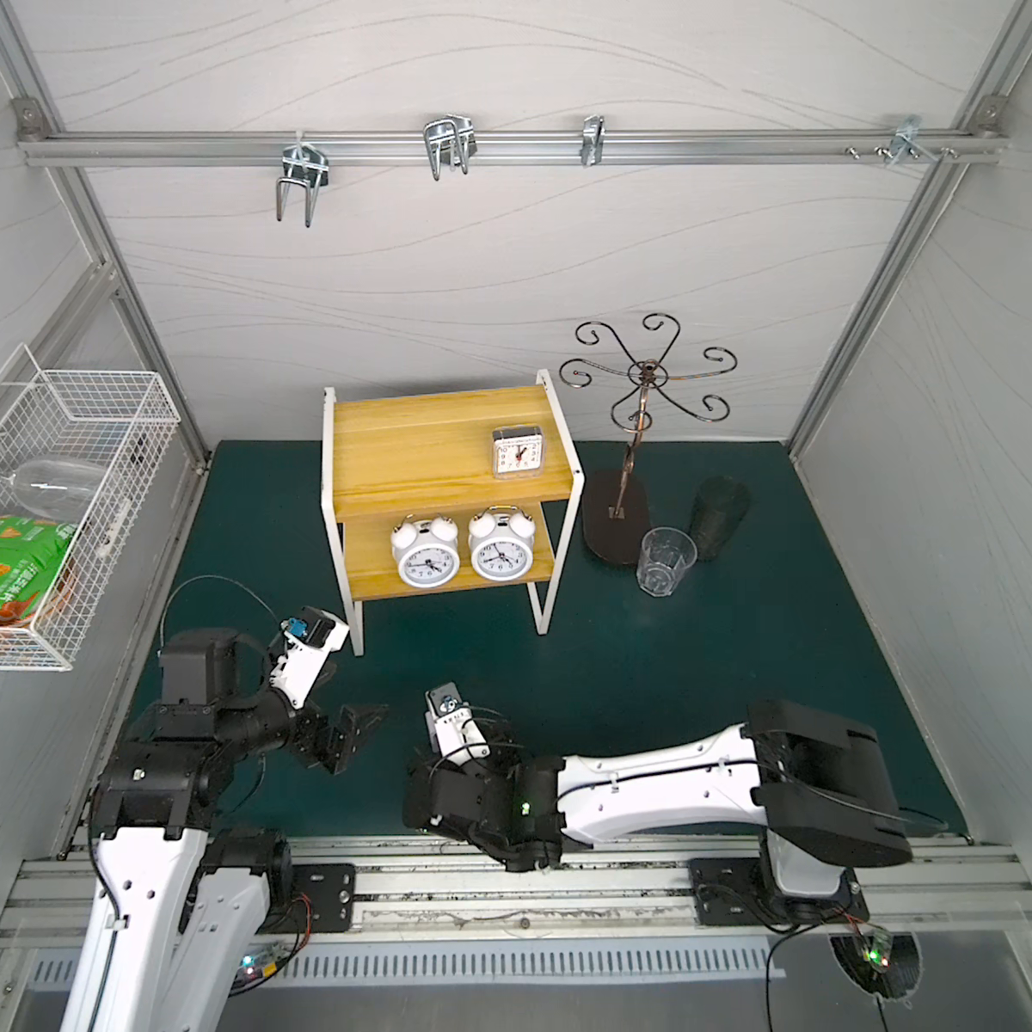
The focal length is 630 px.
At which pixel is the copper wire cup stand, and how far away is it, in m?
(616, 501), 1.092 m
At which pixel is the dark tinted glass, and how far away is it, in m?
(720, 504), 0.985 m
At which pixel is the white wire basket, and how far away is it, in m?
(4, 543), 0.588 m
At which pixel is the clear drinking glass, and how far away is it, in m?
(664, 553), 1.037 m
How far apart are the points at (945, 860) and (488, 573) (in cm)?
67.6
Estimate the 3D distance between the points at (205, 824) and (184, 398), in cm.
85.9
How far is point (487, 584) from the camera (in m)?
0.838
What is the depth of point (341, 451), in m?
0.779
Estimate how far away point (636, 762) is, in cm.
51.9
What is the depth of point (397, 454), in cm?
77.3
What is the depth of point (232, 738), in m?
0.538
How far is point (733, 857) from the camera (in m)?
0.777
